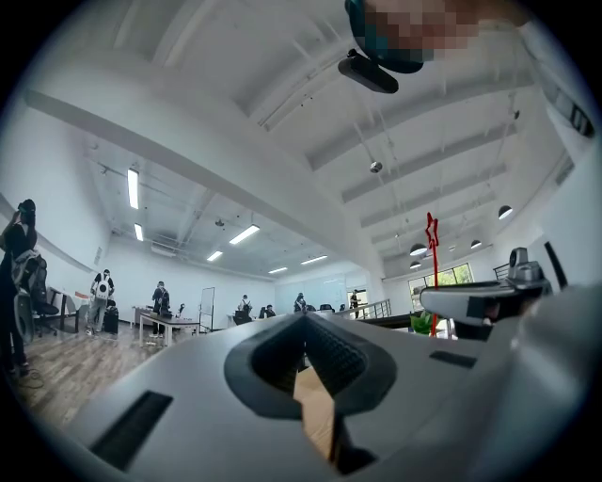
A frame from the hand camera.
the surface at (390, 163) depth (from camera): 2.68 m
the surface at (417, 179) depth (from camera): 3.01 m
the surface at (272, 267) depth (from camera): 7.07 m
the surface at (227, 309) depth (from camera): 5.66 m
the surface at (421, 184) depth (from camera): 3.15 m
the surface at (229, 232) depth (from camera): 4.81 m
